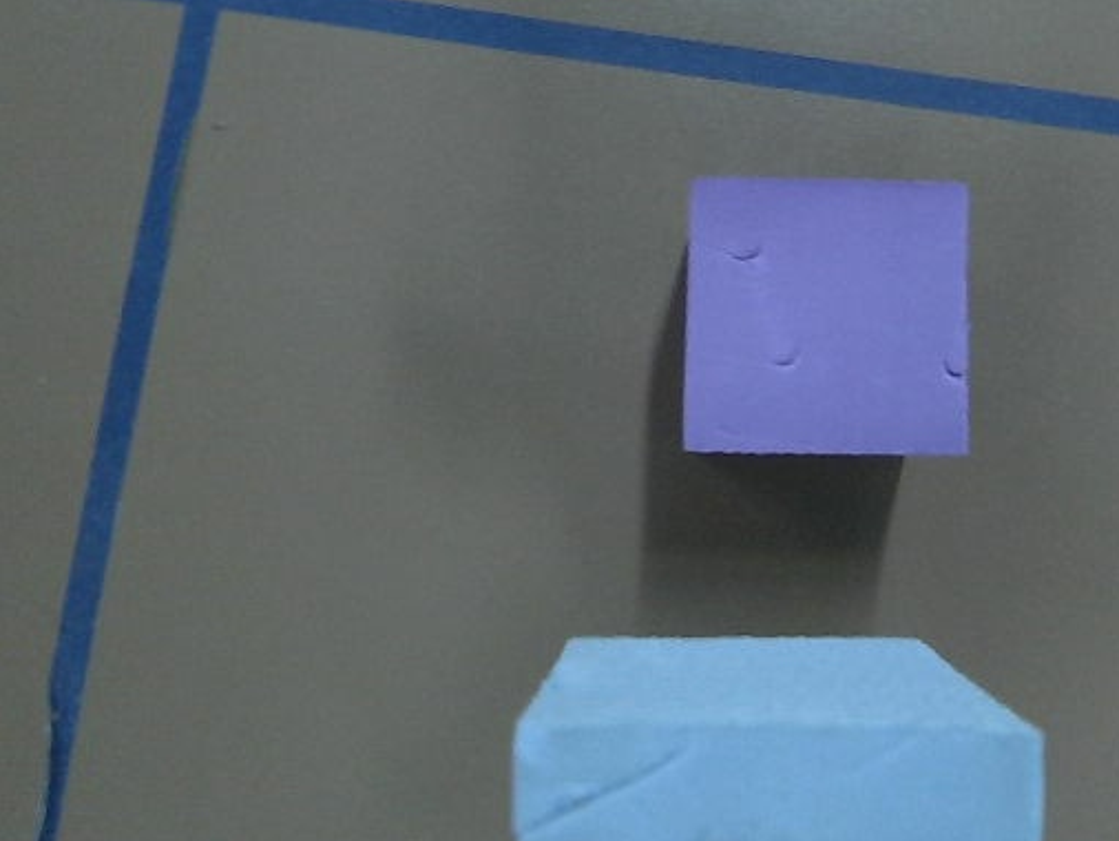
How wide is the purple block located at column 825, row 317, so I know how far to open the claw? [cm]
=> 5.7 centimeters
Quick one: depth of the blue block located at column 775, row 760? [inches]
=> 4.5 inches
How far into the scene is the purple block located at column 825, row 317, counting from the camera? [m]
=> 0.205 meters
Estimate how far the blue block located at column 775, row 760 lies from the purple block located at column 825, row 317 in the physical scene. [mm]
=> 107 millimeters
